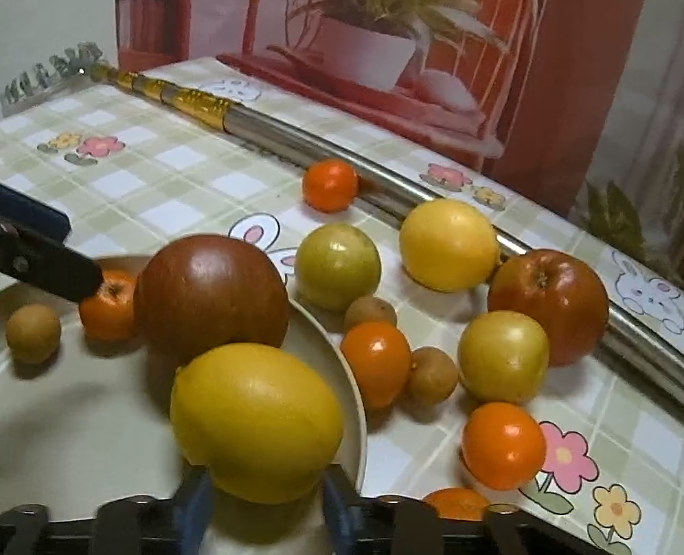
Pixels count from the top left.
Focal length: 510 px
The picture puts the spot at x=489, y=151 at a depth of sixty-nine centimetres.
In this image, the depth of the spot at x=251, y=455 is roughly sixteen centimetres.
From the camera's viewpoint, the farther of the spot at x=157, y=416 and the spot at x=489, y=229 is the spot at x=489, y=229.
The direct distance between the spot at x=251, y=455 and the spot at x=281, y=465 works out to one centimetre.
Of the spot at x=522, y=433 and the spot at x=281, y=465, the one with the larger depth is the spot at x=522, y=433.
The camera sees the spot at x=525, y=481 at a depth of twenty centimetres.
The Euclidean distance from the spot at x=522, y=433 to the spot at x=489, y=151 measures fifty-six centimetres.
